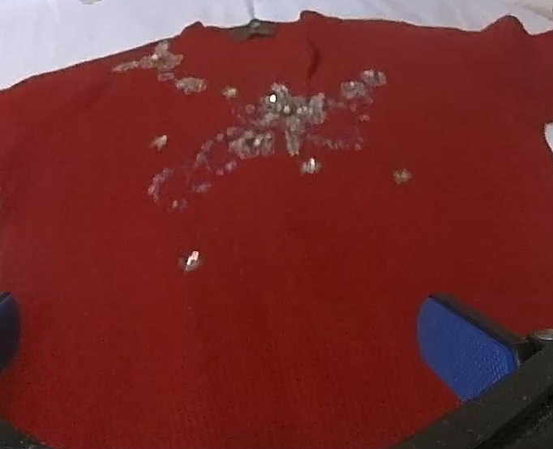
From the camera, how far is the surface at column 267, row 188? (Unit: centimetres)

In camera coordinates, the surface at column 267, row 188 has a depth of 42.7 cm.

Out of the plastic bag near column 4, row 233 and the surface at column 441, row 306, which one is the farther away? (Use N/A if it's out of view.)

N/A

